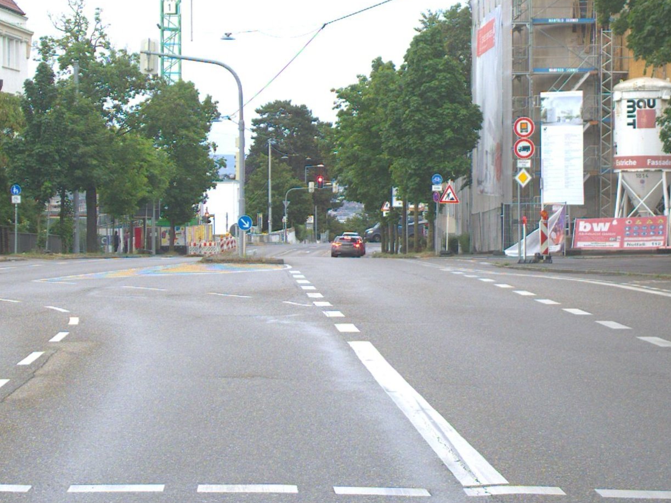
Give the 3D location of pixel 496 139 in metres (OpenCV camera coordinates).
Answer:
(6.61, -4.58, 77.42)

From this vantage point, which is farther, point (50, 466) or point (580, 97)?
point (580, 97)

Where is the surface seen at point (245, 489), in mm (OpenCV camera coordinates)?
(-475, 1245, 9906)

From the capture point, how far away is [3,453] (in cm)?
1124

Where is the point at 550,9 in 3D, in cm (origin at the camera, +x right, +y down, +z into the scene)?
(892, -997, 7824)

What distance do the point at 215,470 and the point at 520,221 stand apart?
62648 millimetres

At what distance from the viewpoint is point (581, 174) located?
72.4 metres

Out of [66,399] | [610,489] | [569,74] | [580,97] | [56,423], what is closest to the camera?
[610,489]

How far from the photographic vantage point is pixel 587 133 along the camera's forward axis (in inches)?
2842

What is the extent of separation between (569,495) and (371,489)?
41.7 inches

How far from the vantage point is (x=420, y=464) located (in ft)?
36.3

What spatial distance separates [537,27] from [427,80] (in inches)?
214

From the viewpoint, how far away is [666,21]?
154 ft

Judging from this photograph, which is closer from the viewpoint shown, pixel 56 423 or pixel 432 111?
pixel 56 423

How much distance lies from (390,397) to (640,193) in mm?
59121

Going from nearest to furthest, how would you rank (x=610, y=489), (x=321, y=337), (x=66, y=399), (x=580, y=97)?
(x=610, y=489) < (x=66, y=399) < (x=321, y=337) < (x=580, y=97)

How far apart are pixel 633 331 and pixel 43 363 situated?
27.8 feet

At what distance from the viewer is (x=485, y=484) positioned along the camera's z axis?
1026 centimetres

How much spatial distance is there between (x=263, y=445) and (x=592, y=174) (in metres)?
61.3

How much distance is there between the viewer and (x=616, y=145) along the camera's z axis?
246 ft

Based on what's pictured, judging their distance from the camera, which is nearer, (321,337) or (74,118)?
(321,337)

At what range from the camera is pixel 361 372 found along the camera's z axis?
1713 centimetres

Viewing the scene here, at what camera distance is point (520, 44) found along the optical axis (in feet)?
254
